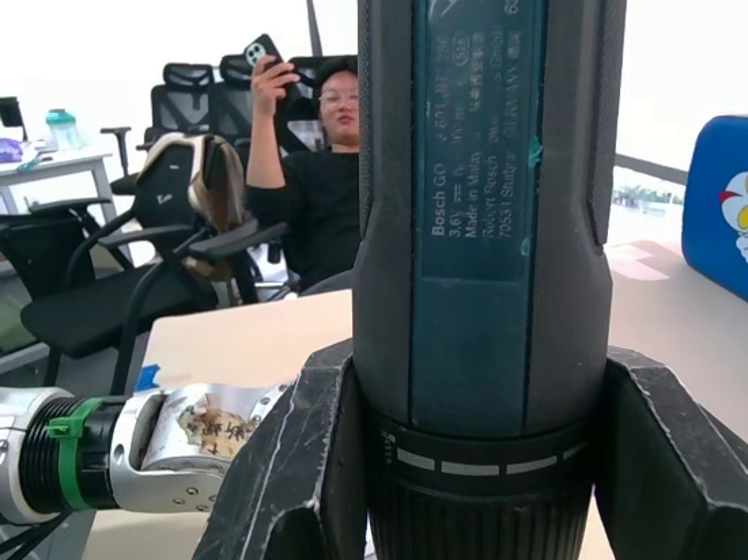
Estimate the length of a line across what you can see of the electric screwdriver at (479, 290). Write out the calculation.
Real size ≈ 3.4 cm
Edges: (353, 288), (609, 293)
Apparent size = sqrt((609 - 353)^2 + (293 - 288)^2) = 256 px
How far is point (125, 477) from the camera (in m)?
0.257
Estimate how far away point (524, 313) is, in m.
0.065
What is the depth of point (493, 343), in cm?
6.6
